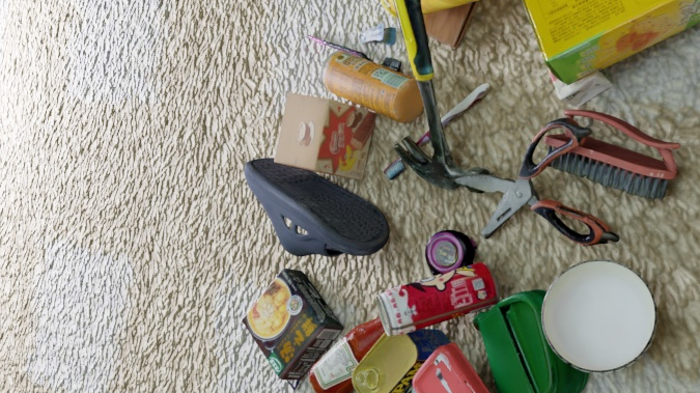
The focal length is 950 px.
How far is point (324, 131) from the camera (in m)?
1.200
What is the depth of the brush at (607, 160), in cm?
100.6
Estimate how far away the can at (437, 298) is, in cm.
108.3
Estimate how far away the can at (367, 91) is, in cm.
122.1
